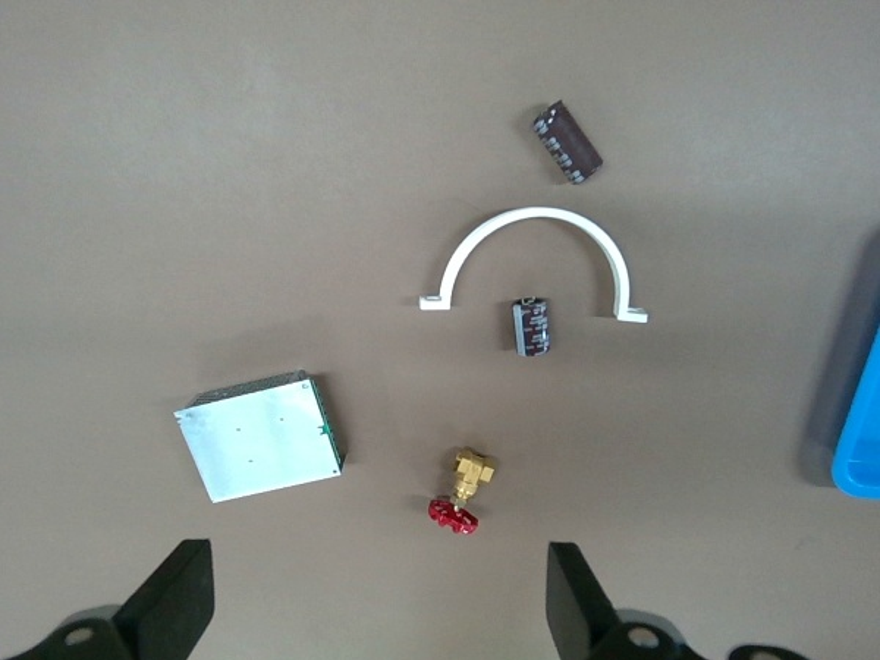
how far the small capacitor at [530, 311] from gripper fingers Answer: 0.360 m
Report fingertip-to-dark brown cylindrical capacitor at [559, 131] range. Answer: 0.393 m
